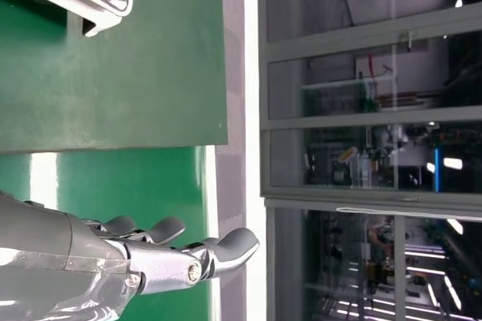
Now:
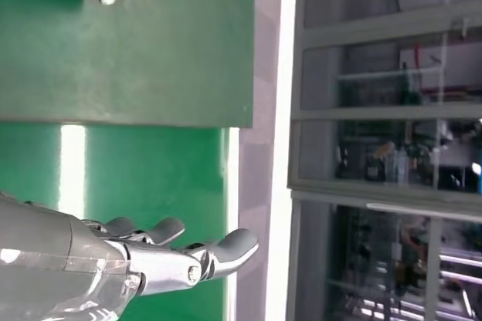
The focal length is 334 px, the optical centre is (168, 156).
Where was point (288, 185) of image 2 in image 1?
[261, 194]
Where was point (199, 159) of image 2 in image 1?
[179, 176]
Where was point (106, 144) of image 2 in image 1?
[90, 168]
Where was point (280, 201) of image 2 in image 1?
[255, 209]
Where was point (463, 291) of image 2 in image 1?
[428, 284]
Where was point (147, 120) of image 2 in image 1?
[130, 143]
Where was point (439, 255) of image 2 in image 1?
[404, 252]
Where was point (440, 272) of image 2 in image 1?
[406, 268]
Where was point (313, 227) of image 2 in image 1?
[288, 232]
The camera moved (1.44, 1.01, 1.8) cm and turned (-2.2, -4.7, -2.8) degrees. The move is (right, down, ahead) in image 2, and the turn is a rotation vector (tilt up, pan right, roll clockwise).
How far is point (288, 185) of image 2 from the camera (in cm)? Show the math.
Same point in image 1: (261, 194)
Lens distortion: small
Without the rotation = (261, 194) rotated by (2.2, 4.7, 2.8) degrees = (289, 187)
Parallax in y = 187 - 185 = 2 px, too small to triangulate
Estimated depth ≈ 275.8 cm
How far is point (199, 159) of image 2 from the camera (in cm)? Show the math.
Same point in image 1: (179, 176)
Lens distortion: small
Without the rotation = (179, 176) rotated by (2.2, 4.7, 2.8) degrees = (206, 164)
Parallax in x = 206 - 199 = 7 px, too small to triangulate
Estimated depth ≈ 63.4 cm
